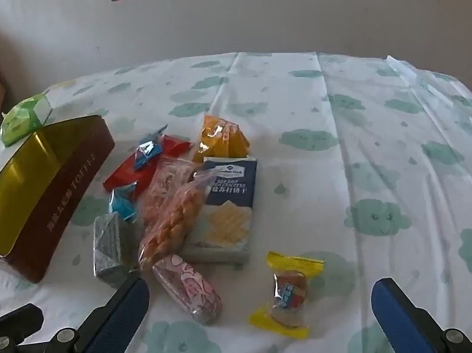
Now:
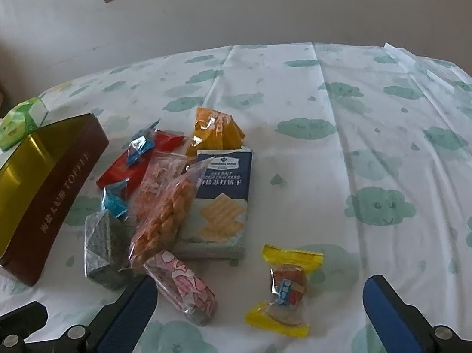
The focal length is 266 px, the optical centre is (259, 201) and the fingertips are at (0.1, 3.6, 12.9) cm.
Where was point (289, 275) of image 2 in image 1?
[291, 280]
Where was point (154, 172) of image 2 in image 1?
[161, 176]
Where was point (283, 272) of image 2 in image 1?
[285, 277]
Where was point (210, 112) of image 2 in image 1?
[217, 120]
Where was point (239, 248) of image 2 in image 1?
[244, 253]
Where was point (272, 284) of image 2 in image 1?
[275, 288]
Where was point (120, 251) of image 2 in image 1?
[128, 253]
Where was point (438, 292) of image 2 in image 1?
[430, 299]
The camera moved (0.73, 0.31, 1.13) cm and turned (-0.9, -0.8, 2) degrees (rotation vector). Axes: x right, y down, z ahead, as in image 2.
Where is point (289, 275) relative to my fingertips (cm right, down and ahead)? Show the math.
In image 1: (291, 280)
Lens distortion: small
Without the rotation = (291, 280) rotated by (0.9, 0.8, -2) degrees = (297, 274)
Shift in x = 297 - 289 = 8 px, too small to triangulate
Depth: about 16.5 cm
Right of the camera = (x - centre x) * depth / focal length = (289 - 259) * 16.5 / 266 = 1.9 cm
Down from the camera = (y - centre y) * depth / focal length = (275 - 201) * 16.5 / 266 = 4.6 cm
Offset = (right, down, depth) - fingertips = (1.9, 4.6, 16.5) - (0.1, 3.6, 12.9) = (1.8, 1.0, 3.6) cm
Would the fingertips close on that exact spot? no
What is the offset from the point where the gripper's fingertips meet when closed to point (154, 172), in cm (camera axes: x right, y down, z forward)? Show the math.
In image 1: (161, 176)
Lens distortion: too large to triangulate
Depth: about 24.7 cm
Right of the camera: about -10.4 cm
Down from the camera: about -2.9 cm
Offset = (right, down, depth) - fingertips = (-10.4, -2.9, 24.7) - (0.1, 3.6, 12.9) = (-10.5, -6.5, 11.8) cm
Would the fingertips close on that exact spot? no
